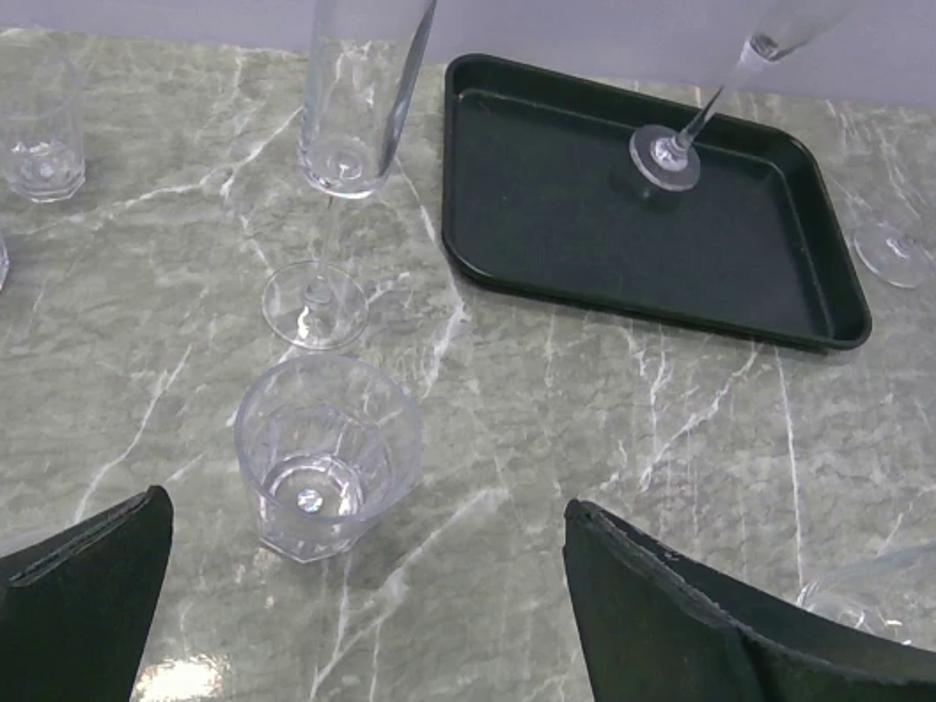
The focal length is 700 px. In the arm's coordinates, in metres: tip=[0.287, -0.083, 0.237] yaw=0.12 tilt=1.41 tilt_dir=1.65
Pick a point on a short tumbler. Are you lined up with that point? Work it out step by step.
Short tumbler: at (327, 429)
Where the gripper would land if it went straight down: (278, 687)
Offset right in the image ≈ 0.014 m
Offset up in the image ≈ 0.141 m
Image right, in the arm's axes = (cos(yaw), sin(yaw)) = (cos(0.12), sin(0.12)) = (0.993, 0.120)
Image up, in the arm's axes = (-sin(yaw), cos(yaw)) = (-0.120, 0.993)
Move = offset right · image right + offset up · image up = 0.014 · (0.993, 0.120) + 0.141 · (-0.120, 0.993) = (-0.003, 0.142) m
New position = tip + move = (0.287, -0.083) + (-0.003, 0.142) = (0.284, 0.059) m
Distance to move = √((-0.003)² + 0.142²) = 0.142 m
Lined up (within 0.02 m)? 0.142 ≥ 0.02, so no
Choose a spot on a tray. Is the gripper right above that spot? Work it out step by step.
Tray: at (550, 213)
Where the gripper would land if it went straight down: (278, 687)
Offset right in the image ≈ 0.175 m
Offset up in the image ≈ 0.356 m
Image right, in the arm's axes = (cos(yaw), sin(yaw)) = (cos(0.12), sin(0.12)) = (0.993, 0.120)
Image up, in the arm's axes = (-sin(yaw), cos(yaw)) = (-0.120, 0.993)
Move = offset right · image right + offset up · image up = 0.175 · (0.993, 0.120) + 0.356 · (-0.120, 0.993) = (0.131, 0.375) m
New position = tip + move = (0.287, -0.083) + (0.131, 0.375) = (0.418, 0.292) m
Distance to move = √(0.131² + 0.375²) = 0.397 m
Lined up (within 0.02 m)? 0.397 ≥ 0.02, so no
